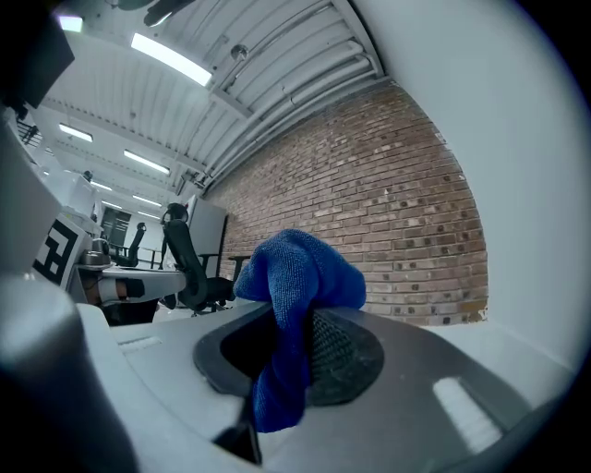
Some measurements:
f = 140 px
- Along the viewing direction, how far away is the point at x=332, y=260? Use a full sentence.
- Measured from the camera, the point at x=332, y=260 is 0.3 feet away.
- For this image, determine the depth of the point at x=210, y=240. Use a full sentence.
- The point at x=210, y=240 has a depth from the camera of 5.6 feet.
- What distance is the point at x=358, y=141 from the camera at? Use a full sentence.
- The estimated depth of the point at x=358, y=141 from the camera is 3.0 feet.
